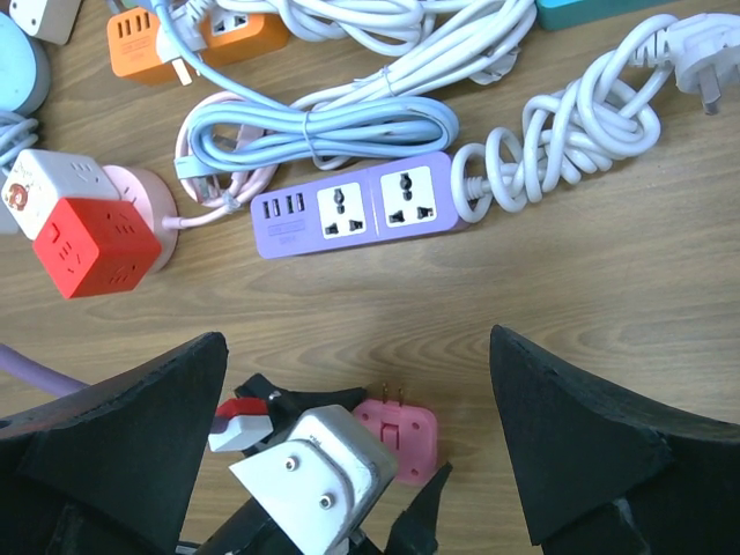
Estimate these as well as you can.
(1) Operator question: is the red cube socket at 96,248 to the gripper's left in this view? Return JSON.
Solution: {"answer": true}
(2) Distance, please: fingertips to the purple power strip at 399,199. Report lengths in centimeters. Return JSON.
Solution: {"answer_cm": 16.0}
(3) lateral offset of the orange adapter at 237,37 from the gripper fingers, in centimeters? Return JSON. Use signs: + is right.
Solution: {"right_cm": -9.2}
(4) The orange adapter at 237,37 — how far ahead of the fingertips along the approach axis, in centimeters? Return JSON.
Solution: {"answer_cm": 27.1}
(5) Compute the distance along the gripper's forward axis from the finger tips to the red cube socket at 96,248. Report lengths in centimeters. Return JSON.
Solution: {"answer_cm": 15.3}
